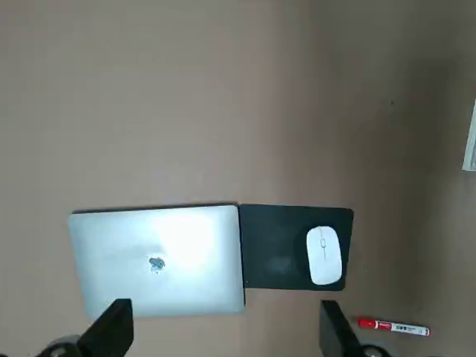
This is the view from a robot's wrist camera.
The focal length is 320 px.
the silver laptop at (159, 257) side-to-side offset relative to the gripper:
0.155 m to the left.
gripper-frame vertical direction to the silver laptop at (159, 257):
Down.
